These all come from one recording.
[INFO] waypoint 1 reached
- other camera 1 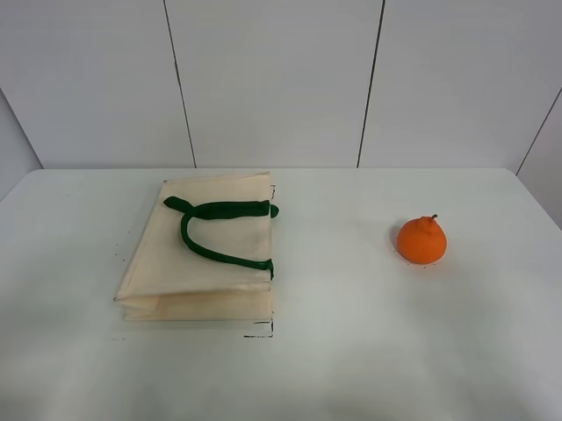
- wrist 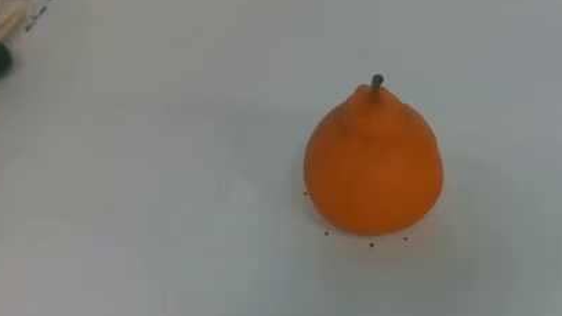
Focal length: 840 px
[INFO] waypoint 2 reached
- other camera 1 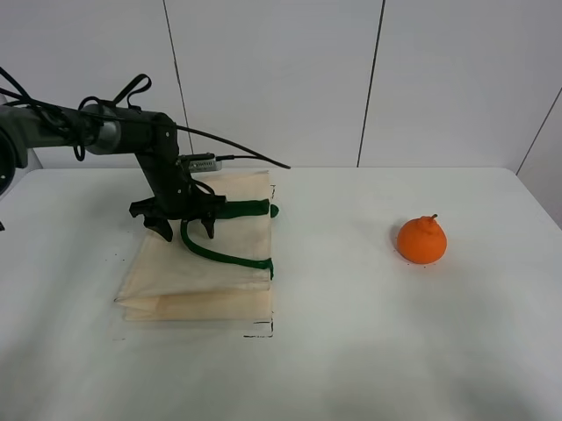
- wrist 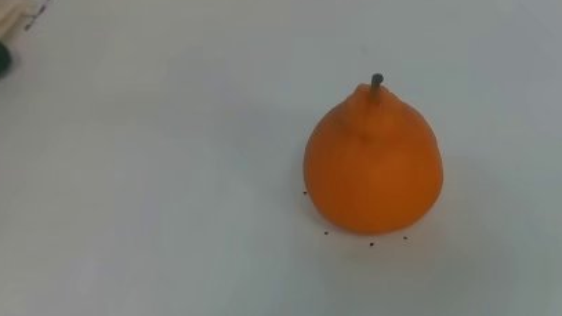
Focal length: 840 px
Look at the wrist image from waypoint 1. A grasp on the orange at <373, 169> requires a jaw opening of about 7.9 centimetres.
